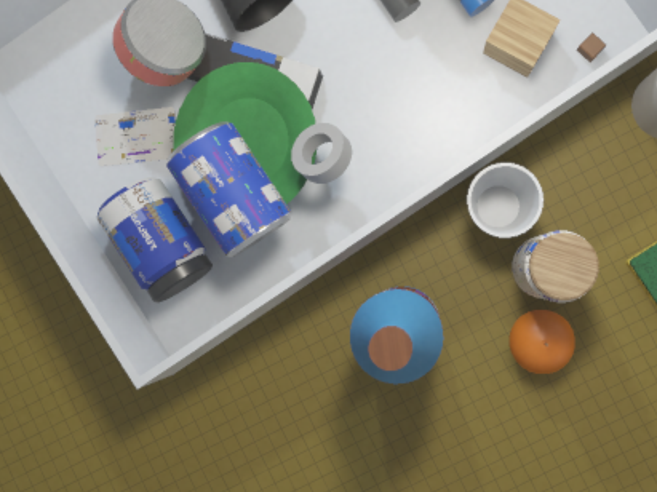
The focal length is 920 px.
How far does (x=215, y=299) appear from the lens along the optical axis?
0.95m

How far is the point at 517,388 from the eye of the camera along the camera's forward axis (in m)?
0.91

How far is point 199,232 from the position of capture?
3.120 feet

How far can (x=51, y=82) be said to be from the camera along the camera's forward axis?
3.191 ft

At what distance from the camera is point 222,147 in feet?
2.73

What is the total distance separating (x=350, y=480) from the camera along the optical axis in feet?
3.05

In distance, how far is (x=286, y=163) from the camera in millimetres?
898

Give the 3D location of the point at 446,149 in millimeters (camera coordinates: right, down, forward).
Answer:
(120, -98, 925)

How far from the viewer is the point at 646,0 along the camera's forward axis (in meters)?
0.86

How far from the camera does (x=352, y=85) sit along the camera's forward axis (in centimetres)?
93.8

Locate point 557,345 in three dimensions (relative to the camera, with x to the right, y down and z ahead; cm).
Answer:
(21.4, 9.4, 85.6)

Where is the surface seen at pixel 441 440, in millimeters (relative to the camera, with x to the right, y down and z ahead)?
(114, 195, 921)
